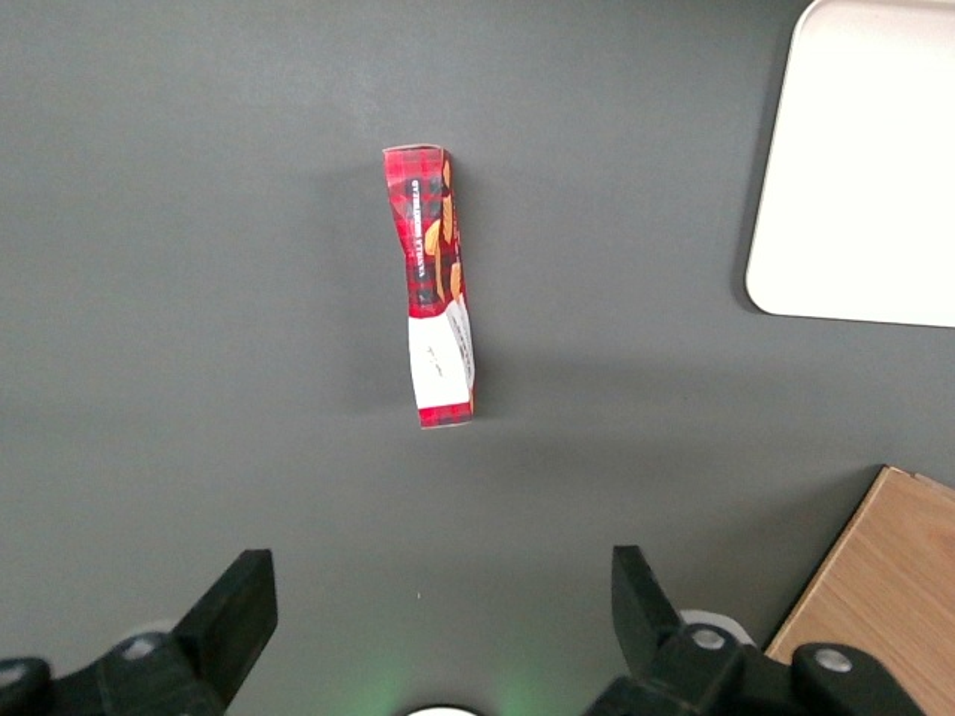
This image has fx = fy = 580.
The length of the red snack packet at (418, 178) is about 21.8 cm.
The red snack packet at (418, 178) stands 7.9 cm high.
